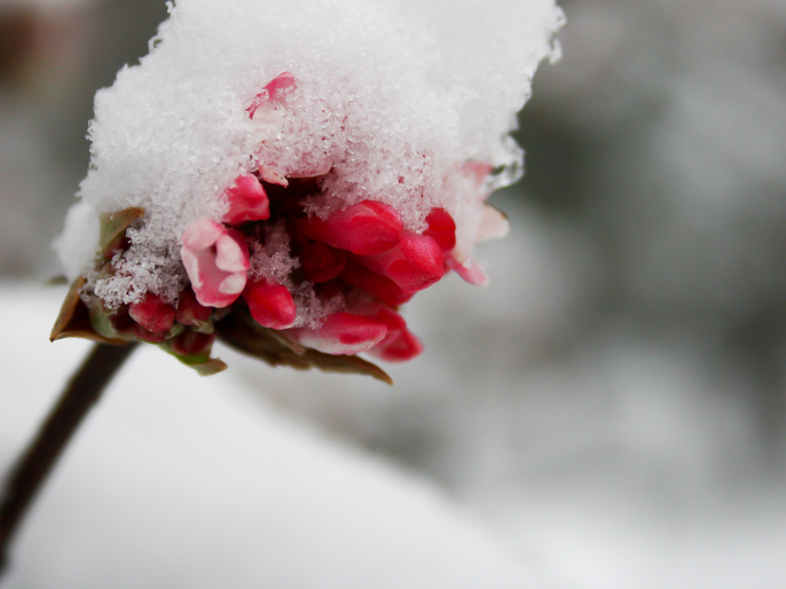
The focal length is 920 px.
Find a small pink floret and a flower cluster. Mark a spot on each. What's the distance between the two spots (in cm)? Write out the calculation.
Small pink floret: at (358, 228), depth ~ 7.7 cm
Flower cluster: at (314, 280), depth ~ 8.2 cm
Difference across the image ~ 0.6 cm
Depth difference = 8.2 - 7.7 = 0.5 cm
Straight-line distance = sqrt(difference across the image**2 + depth difference**2) = sqrt(0.6**2 + 0.5**2) = 0.8 cm
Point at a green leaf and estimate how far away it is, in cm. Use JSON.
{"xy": [290, 350], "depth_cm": 8.5}
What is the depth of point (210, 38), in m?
0.082
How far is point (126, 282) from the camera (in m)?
0.078
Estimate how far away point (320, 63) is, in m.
0.082
